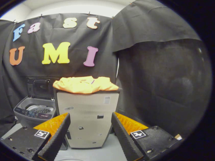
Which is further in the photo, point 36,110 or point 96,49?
point 96,49

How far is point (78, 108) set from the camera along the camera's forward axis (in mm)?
400

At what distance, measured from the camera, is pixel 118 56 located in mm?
1046

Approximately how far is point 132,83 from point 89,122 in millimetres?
586

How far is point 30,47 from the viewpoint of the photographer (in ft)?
2.017

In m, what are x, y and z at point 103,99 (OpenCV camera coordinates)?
(-0.019, 0.117, 0.434)

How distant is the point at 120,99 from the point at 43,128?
0.442 m

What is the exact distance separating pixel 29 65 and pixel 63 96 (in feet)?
2.899

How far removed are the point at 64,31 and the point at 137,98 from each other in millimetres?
1247

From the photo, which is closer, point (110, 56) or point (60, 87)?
point (60, 87)

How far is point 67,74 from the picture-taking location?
908mm

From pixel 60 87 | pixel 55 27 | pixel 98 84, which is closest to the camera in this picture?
pixel 60 87

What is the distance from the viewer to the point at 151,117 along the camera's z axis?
0.561 metres

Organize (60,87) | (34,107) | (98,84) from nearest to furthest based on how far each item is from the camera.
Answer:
(60,87) < (98,84) < (34,107)

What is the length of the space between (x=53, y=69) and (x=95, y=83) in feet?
2.299

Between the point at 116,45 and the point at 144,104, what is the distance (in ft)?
2.564

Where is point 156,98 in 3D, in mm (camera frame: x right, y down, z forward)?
(394, 156, 546)

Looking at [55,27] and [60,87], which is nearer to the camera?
[60,87]

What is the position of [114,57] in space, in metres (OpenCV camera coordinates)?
(0.099, -0.352, 1.045)

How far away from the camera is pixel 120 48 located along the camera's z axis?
842 mm

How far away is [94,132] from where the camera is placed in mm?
485

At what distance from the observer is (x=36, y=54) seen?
0.679 metres

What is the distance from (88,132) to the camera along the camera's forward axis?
469mm
